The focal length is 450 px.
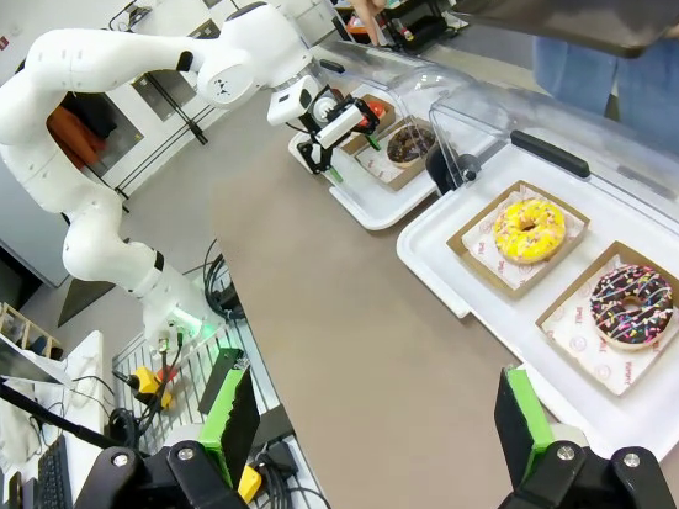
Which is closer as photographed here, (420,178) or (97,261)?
(420,178)

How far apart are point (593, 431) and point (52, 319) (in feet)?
13.975

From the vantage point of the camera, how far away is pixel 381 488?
451mm

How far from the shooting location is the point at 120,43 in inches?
22.52

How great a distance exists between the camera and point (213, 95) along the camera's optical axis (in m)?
0.647

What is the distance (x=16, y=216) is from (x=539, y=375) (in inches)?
178.59

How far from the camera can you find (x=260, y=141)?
3.109 meters

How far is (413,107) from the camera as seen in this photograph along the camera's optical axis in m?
0.584

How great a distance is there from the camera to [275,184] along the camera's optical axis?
966 millimetres

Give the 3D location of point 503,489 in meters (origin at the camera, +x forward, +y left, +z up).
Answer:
(0.385, -0.162, -0.236)

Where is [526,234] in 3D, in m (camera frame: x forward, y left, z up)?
(0.517, -0.229, 0.024)

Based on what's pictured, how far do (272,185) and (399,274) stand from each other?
0.444 metres

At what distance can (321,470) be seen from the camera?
19.75 inches

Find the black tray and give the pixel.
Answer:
(584, 12)

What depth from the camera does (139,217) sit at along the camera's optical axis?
3.483m

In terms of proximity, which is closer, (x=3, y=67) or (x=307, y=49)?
(x=307, y=49)

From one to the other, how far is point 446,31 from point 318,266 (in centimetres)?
275.5

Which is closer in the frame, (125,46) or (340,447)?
(340,447)
